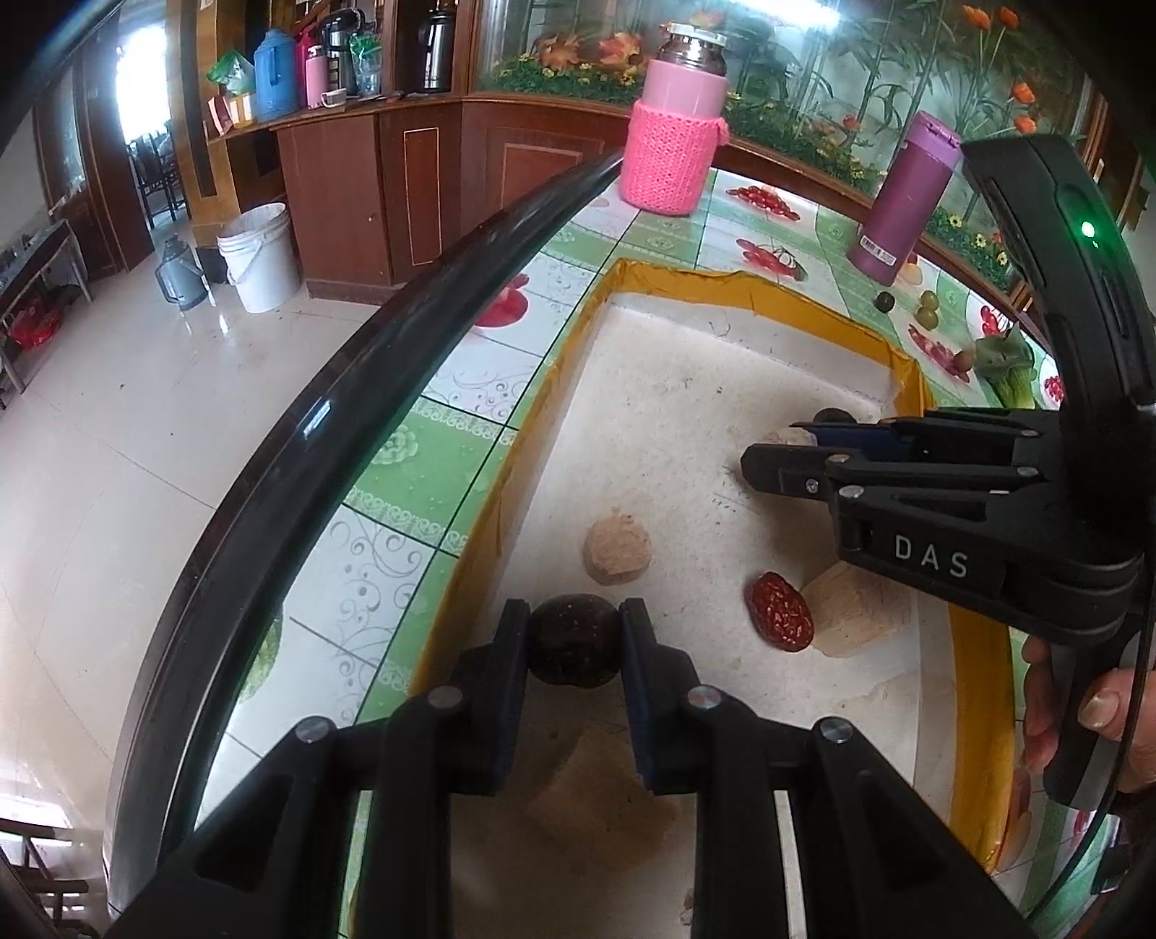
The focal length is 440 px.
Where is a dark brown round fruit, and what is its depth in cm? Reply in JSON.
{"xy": [575, 643], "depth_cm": 10.6}
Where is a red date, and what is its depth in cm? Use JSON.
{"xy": [781, 612], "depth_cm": 13.4}
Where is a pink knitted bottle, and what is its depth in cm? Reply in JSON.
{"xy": [673, 145], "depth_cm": 26.7}
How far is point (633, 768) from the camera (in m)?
0.09
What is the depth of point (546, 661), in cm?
10.7
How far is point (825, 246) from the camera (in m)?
0.38
